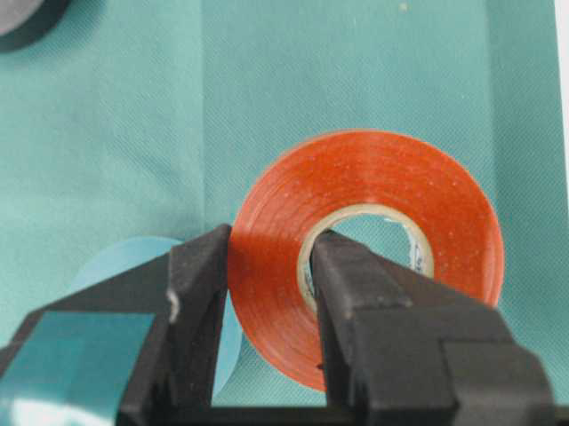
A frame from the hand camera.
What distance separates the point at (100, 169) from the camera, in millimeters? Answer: It's about 246 millimeters away.
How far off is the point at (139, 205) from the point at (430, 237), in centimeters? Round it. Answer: roughly 14 centimeters
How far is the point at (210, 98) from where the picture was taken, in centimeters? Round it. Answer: It's 24 centimeters away.
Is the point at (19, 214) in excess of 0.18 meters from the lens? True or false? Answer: true
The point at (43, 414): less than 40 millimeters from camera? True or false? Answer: false
